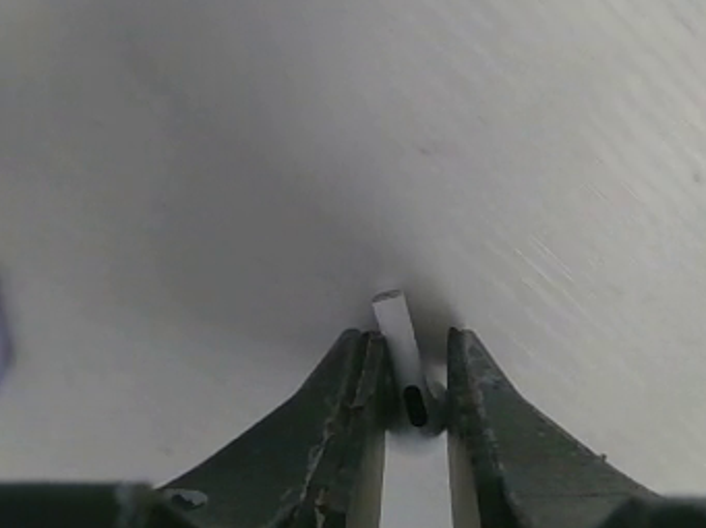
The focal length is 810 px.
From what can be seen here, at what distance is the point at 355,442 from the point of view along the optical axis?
94 mm

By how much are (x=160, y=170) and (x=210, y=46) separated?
2.3 centimetres

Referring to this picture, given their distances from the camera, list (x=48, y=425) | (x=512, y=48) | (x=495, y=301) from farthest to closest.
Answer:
1. (x=48, y=425)
2. (x=495, y=301)
3. (x=512, y=48)

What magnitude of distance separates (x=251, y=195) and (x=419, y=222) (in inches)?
1.14

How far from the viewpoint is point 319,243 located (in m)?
0.143

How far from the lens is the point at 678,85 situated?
125 millimetres

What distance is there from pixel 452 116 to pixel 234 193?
1.55 inches

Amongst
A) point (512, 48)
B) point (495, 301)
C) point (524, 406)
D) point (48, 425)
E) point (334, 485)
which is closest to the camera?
point (334, 485)

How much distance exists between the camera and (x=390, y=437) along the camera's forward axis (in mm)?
162

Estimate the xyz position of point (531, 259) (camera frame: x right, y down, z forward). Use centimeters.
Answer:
(3.1, -0.1, 14.1)

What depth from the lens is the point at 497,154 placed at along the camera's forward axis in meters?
0.133

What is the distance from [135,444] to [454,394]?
0.079 m

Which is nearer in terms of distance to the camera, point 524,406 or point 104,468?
point 524,406

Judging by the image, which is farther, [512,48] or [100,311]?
[100,311]

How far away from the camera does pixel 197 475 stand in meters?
0.084

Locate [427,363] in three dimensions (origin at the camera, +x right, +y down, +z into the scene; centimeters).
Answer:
(1.4, 1.9, 15.3)

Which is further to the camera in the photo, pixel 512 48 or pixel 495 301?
pixel 495 301

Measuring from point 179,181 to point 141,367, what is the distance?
0.131 ft

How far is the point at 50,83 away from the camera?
0.134 meters

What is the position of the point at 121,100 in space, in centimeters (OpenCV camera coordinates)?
(-3.8, -2.7, 13.5)

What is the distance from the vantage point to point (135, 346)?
15.7cm

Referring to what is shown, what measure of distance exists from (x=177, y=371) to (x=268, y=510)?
92mm

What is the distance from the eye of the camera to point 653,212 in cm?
13.5
